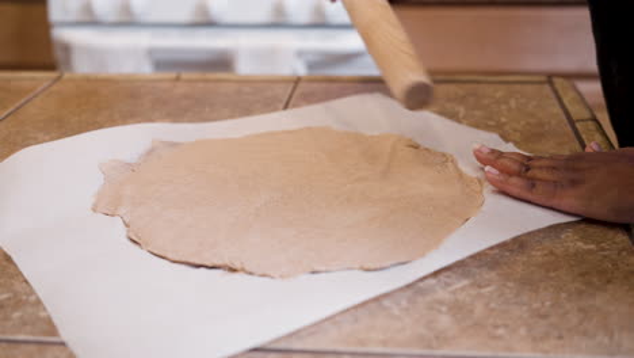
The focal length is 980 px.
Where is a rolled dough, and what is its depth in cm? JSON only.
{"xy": [291, 201], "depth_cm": 81.4}
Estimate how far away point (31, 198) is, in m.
0.835
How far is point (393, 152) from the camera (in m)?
0.899
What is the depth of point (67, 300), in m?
0.711
